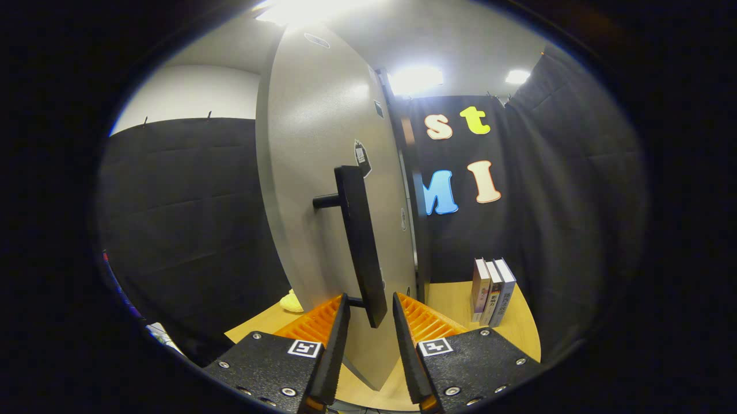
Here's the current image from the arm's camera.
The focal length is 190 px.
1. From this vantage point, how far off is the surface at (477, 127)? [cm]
I'd say 89.5 cm.
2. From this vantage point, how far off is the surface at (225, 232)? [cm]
I'd say 85.6 cm.
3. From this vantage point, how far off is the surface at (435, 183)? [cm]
I'd say 102.5 cm.
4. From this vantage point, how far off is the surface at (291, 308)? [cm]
I'd say 70.2 cm.
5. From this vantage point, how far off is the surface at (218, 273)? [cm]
I'd say 74.9 cm.
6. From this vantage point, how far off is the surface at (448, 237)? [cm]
I'd say 104.0 cm.
